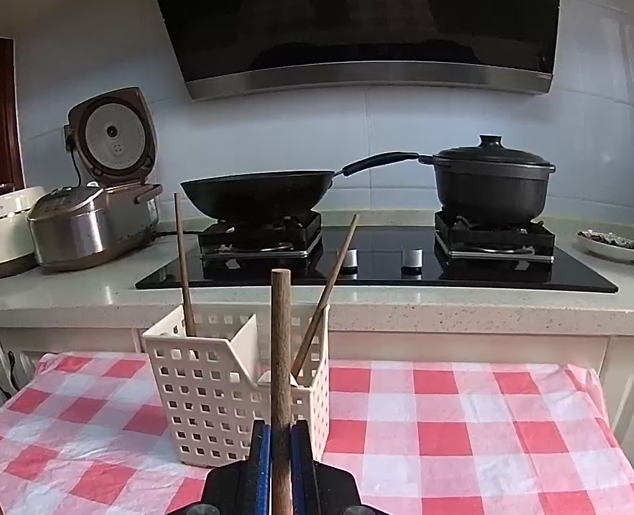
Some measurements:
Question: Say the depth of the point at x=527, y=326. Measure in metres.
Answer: The range from the camera to the point at x=527, y=326 is 0.501 metres.

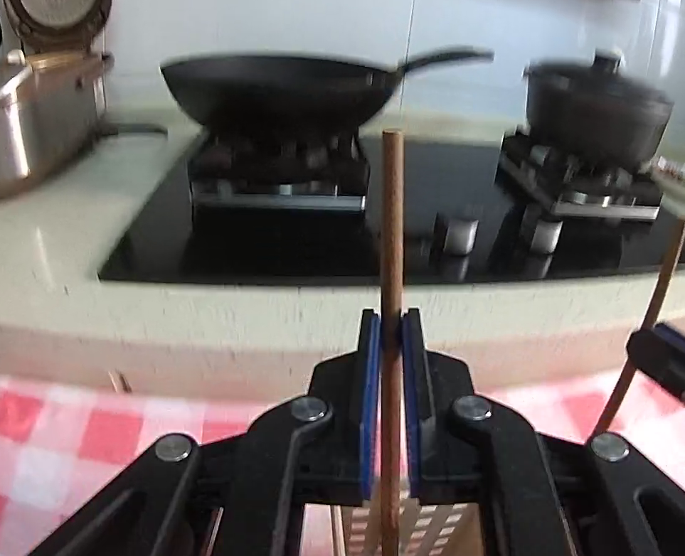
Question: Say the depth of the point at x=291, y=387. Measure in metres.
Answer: The range from the camera to the point at x=291, y=387 is 0.346 metres.

